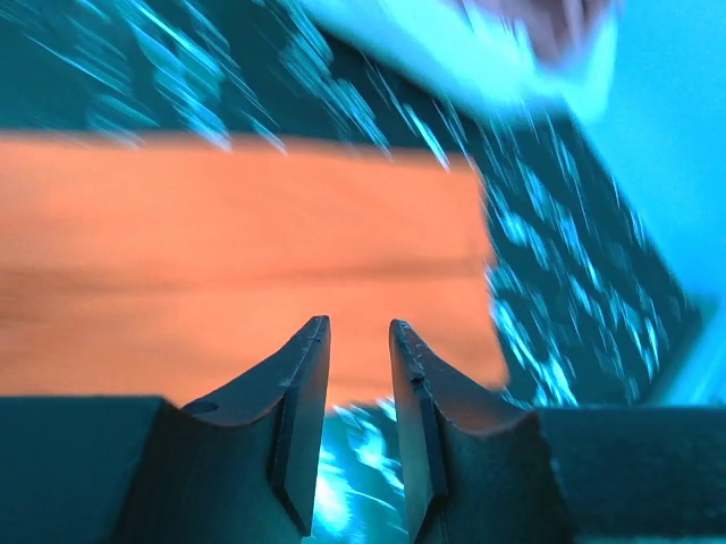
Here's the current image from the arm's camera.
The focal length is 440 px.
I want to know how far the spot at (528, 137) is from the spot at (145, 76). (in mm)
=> About 392 mm apart.
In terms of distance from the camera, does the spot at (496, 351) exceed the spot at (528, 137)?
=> No
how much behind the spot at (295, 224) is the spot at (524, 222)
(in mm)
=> Approximately 108 mm.
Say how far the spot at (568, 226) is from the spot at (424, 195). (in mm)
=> Close to 191 mm.
